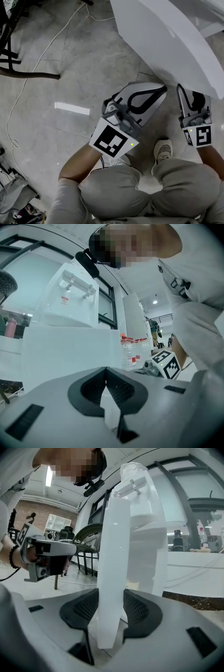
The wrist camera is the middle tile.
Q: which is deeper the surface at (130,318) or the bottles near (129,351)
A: surface at (130,318)
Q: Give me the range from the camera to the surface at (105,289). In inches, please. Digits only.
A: 73.0
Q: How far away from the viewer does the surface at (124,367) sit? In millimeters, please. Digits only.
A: 710
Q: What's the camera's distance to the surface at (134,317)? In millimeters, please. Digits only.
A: 1527
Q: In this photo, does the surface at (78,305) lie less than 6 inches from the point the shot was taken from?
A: No
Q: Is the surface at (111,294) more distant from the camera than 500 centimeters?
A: No
